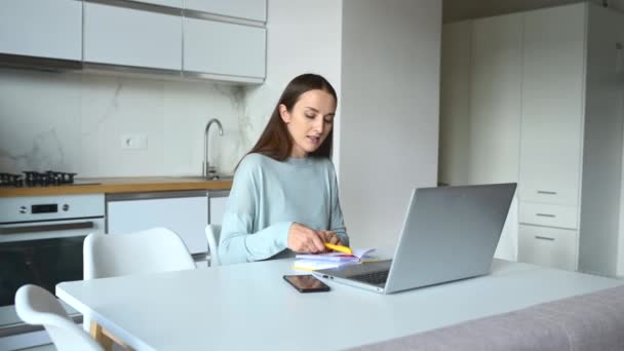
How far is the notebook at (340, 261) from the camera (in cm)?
161.6
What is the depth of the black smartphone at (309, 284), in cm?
138.5
